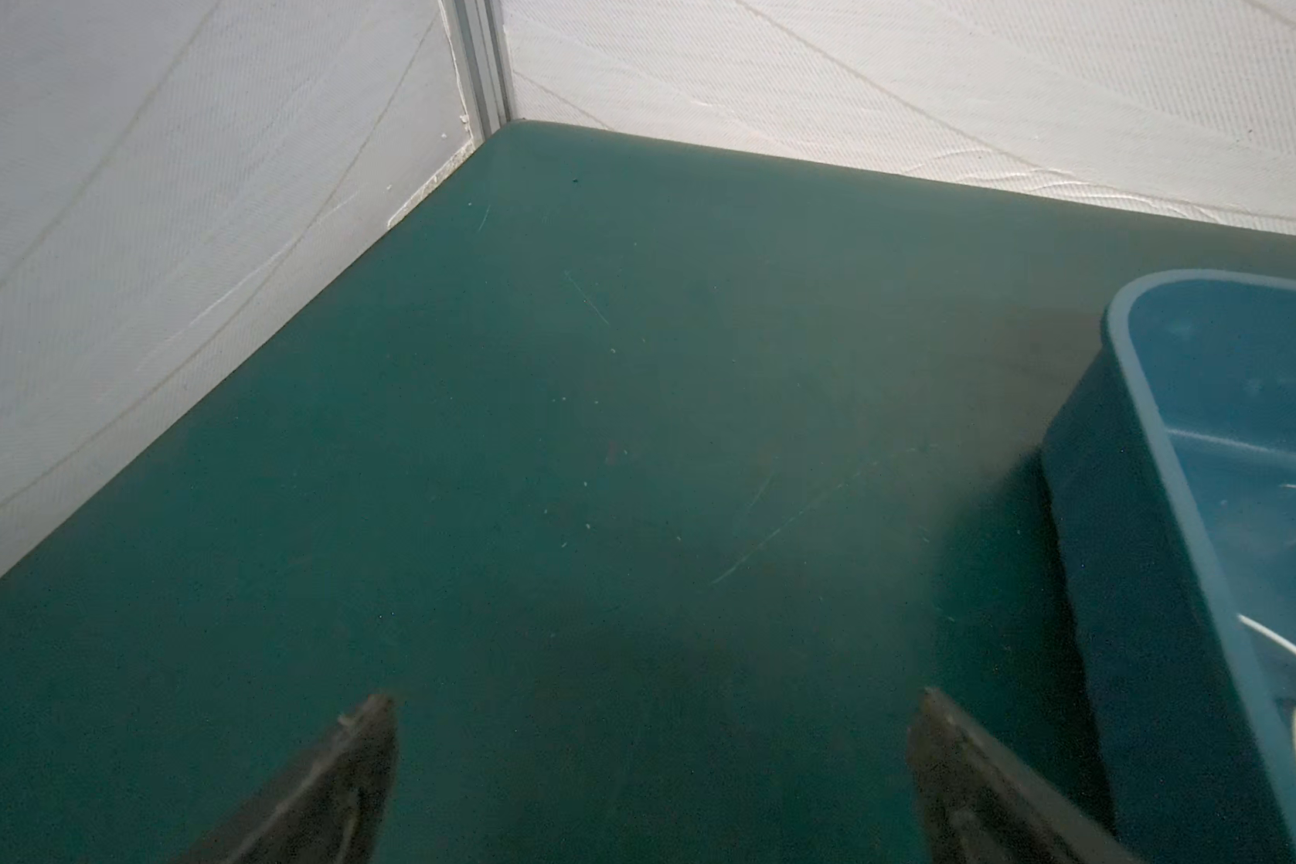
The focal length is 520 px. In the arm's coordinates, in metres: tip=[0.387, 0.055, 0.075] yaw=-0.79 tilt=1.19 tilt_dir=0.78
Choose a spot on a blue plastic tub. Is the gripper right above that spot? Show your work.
Blue plastic tub: at (1222, 441)
Going straight down, the gripper lands at: (646, 797)
Error right in the image ≈ 0.232 m
Error up in the image ≈ 0.106 m
Image right, in the arm's axes = (cos(yaw), sin(yaw)) = (cos(-0.79), sin(-0.79)) = (0.704, -0.710)
Image up, in the arm's axes = (-sin(yaw), cos(yaw)) = (0.710, 0.704)
Move = error right × image right + error up × image up = 0.232 × (0.704, -0.710) + 0.106 × (0.710, 0.704) = (0.239, -0.090) m
Goal = tip + move = (0.387, 0.055) + (0.239, -0.090) = (0.626, -0.035) m
Distance to move = √(0.239² + (-0.090)²) = 0.255 m
Lined up (within 0.02 m)? 0.255 ≥ 0.02, so no
